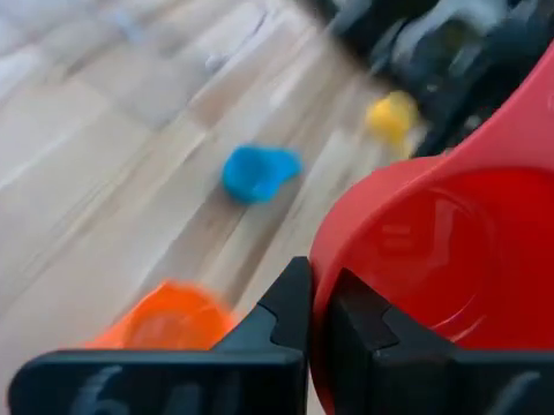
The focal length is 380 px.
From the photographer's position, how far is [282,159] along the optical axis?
459 mm

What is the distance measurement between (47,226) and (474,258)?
1.033ft

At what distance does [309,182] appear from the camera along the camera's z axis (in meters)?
0.498

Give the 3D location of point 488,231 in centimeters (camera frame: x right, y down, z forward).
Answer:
(7.1, 0.8, 12.4)

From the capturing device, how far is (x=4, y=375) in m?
0.258

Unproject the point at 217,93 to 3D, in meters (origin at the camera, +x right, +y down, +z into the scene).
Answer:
(-0.075, -0.143, 0.471)

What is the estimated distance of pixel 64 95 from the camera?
1.181ft

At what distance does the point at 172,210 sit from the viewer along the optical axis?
1.233 feet

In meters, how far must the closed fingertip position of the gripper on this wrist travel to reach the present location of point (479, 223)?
0.060

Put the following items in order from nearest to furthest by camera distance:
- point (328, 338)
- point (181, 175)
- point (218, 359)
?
point (218, 359) → point (328, 338) → point (181, 175)

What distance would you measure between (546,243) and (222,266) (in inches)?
12.02

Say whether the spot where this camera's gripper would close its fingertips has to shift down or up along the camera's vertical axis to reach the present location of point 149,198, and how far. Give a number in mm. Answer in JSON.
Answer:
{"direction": "up", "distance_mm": 28}

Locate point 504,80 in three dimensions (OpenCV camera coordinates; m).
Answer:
(0.172, -0.096, 0.278)

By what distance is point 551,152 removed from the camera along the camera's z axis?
87mm

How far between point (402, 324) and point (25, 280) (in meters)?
0.310

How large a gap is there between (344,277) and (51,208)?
307 mm

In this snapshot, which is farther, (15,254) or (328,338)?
(15,254)

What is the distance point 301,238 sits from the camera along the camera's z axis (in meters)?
0.453

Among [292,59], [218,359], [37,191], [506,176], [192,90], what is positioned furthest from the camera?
[292,59]

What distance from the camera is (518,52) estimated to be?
0.256 m

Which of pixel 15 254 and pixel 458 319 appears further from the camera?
pixel 15 254

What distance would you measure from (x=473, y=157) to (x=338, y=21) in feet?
2.214

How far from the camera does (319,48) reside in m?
0.639

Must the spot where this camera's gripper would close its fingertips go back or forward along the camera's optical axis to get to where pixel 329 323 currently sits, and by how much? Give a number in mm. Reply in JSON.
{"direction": "back", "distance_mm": 25}

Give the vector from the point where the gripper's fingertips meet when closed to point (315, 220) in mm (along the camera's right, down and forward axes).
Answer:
(38, -3, 367)

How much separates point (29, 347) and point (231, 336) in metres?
0.284

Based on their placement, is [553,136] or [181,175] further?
[181,175]
